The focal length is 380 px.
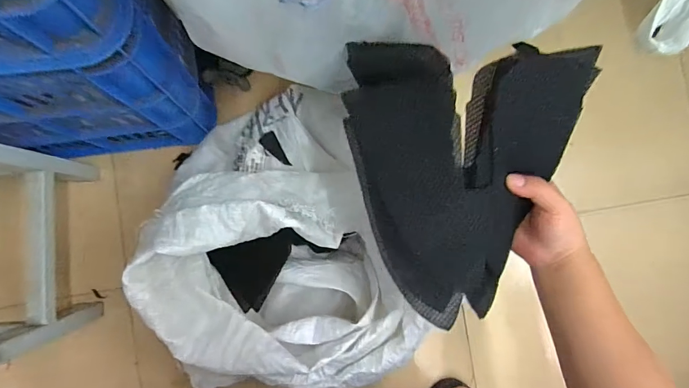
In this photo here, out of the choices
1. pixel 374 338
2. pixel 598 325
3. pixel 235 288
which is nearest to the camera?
pixel 598 325

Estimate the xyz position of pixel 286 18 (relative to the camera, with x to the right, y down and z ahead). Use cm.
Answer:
(-4.1, -12.5, 26.9)

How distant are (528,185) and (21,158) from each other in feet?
1.717

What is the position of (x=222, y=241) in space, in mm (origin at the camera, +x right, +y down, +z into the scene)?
(-138, 54, 429)

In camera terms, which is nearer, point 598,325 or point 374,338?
point 598,325

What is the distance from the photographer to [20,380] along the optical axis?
1.809 ft

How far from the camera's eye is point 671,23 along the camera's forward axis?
35.0 cm

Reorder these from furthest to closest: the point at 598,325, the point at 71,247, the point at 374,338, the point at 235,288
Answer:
the point at 71,247 > the point at 235,288 > the point at 374,338 > the point at 598,325

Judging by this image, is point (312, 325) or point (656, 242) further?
point (656, 242)

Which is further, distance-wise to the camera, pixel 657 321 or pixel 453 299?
pixel 657 321

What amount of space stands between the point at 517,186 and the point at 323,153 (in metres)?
0.273

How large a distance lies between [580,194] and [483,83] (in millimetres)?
674

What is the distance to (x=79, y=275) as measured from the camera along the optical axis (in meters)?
0.546

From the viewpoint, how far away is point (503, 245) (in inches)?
14.87

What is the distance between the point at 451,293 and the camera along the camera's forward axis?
36.2 cm

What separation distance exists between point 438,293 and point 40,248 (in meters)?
0.445

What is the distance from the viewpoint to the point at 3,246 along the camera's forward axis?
0.545 metres

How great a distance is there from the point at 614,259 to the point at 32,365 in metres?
1.274

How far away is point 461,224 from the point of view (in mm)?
353

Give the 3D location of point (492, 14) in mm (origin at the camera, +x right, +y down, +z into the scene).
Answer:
(100, -120, 252)

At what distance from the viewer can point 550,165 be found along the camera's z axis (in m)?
0.357

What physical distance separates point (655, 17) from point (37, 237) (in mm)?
667

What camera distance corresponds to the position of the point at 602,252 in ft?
3.445
